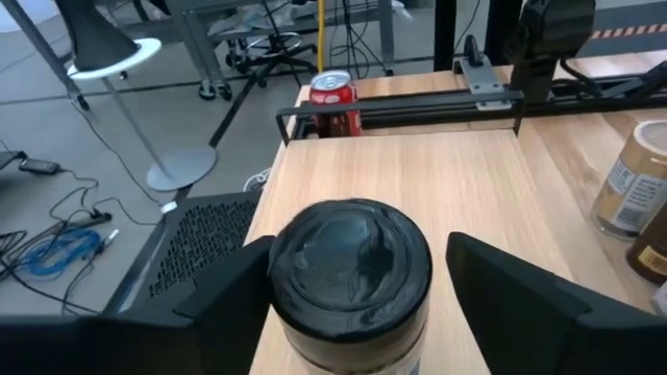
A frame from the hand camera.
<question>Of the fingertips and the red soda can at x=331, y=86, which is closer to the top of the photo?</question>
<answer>The red soda can at x=331, y=86.</answer>
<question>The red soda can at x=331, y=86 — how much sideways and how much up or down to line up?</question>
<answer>Left: 17 millimetres and up: 33 millimetres.</answer>
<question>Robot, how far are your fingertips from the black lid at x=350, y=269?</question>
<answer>Approx. 28 millimetres.</answer>
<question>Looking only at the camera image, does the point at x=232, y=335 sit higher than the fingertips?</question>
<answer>No.</answer>
